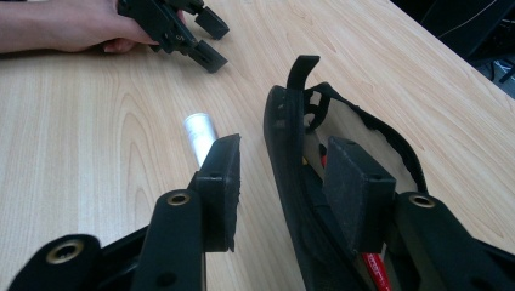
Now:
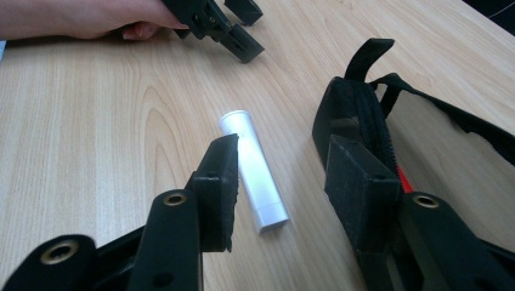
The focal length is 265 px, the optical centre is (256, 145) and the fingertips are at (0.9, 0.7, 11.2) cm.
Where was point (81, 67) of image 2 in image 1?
[67, 76]
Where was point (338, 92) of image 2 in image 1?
[277, 99]
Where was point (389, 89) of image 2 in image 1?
[323, 96]
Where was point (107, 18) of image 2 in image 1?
[89, 35]
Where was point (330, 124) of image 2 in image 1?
[271, 124]
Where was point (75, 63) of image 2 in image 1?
[61, 73]
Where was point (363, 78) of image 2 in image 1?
[303, 86]
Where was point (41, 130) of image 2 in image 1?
[31, 130]
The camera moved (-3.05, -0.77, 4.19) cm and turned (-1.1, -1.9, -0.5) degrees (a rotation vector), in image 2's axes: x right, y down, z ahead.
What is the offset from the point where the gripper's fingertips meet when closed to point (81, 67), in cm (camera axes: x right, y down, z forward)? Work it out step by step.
Same point in image 1: (67, 76)
Lens distortion: small
Without the rotation = (67, 76) rotated by (1.1, 1.9, 0.5) degrees = (80, 71)
Parallax in y = 71 − 67 = 4 px, too small to triangulate
Estimated depth ≈ 25.0 cm
Right of the camera ≈ -16.7 cm
Down from the camera ≈ -7.4 cm
Offset = (right, down, depth) − fingertips = (-16.7, -7.4, 25.0) − (0.9, 0.7, 11.2) = (-17.6, -8.1, 13.8) cm
Is that point where the fingertips would close? no
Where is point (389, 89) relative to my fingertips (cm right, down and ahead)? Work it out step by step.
Same point in image 1: (323, 96)
Lens distortion: small
Without the rotation = (323, 96) rotated by (1.1, 1.9, 0.5) degrees = (333, 91)
Parallax in x = 333 − 389 = -56 px
Pixels from centre = 333 − 256 = 77 px
Depth = (focal length × move right − pixels from centre × move ahead) / parallax = (265 × (-3.05) − 77 × 4.19) / (-56) = (-808.25 − 322.63) / (-56) = -1130.88 / (-56) = 20.2 cm
Right of the camera = (x − centre x) × depth / focal length = (389 − 256) × 20.2 / 265 = 10.1 cm
Down from the camera = (y − centre y) × depth / focal length = (89 − 145) × 20.2 / 265 = -4.3 cm
Offset = (right, down, depth) − fingertips = (10.1, -4.3, 20.2) − (0.9, 0.7, 11.2) = (9.2, -5.0, 9.0) cm
Is that point where the fingertips would close? no
